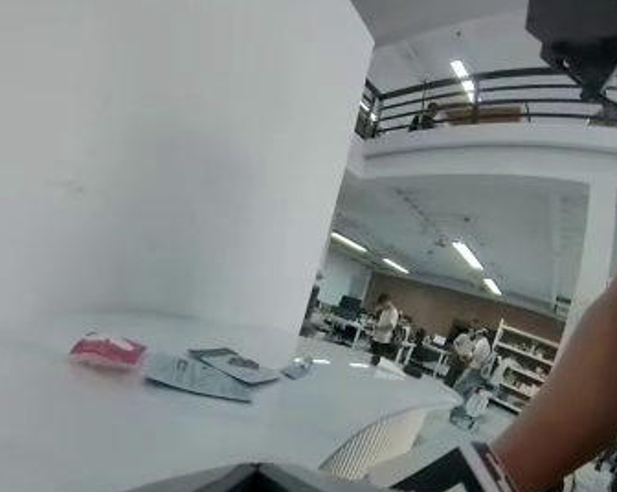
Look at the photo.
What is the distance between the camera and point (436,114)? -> It's 327.6 centimetres away.
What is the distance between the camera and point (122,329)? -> It's 43.2 centimetres away.
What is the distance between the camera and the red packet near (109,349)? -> It's 27.3 centimetres away.
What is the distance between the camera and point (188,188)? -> It's 67.8 centimetres away.
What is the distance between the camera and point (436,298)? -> It's 526.4 centimetres away.
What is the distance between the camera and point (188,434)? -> It's 20.1 centimetres away.
